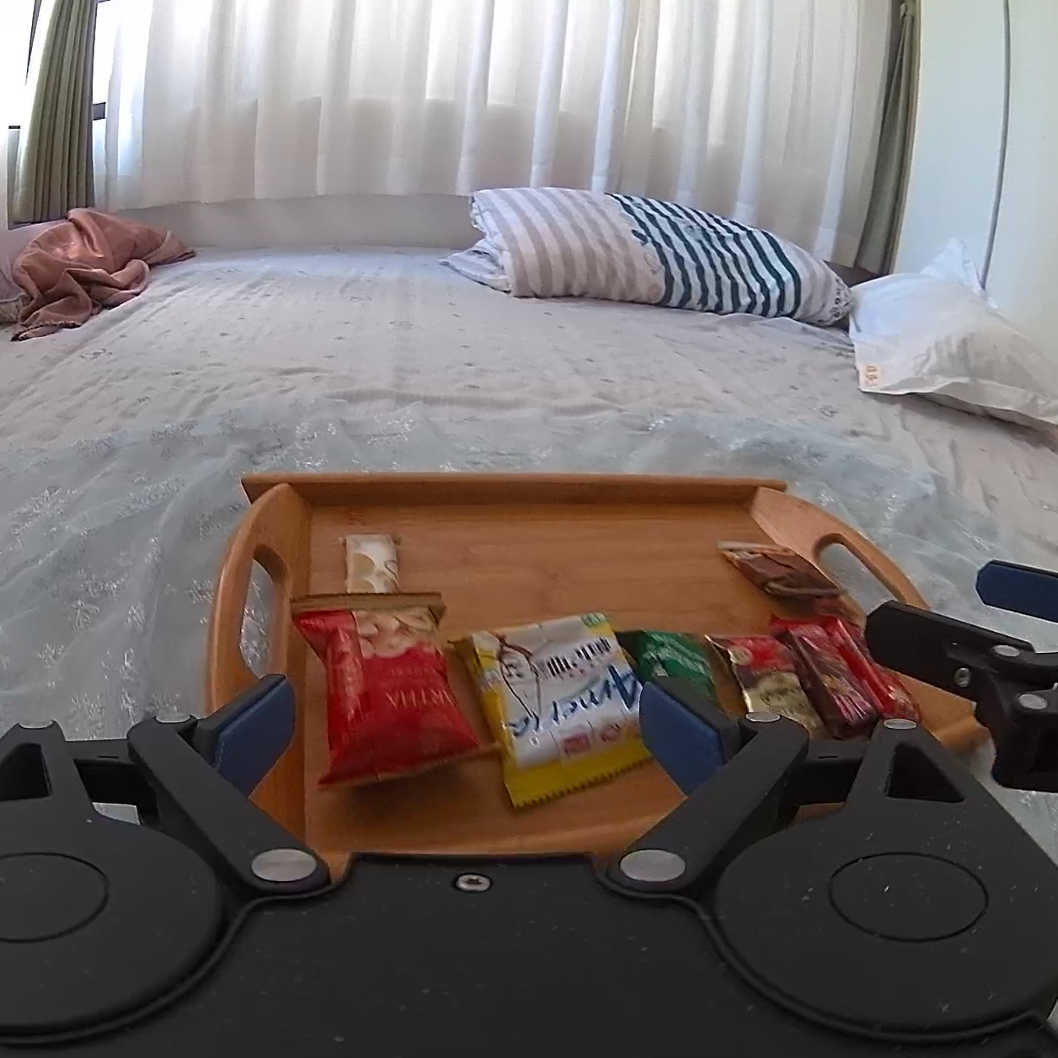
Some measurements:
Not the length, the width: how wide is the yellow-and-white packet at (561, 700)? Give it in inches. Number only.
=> 2.4
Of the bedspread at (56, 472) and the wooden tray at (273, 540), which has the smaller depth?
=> wooden tray
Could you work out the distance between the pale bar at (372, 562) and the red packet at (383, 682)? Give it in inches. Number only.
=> 3.8
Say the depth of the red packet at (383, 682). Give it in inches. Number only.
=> 8.2
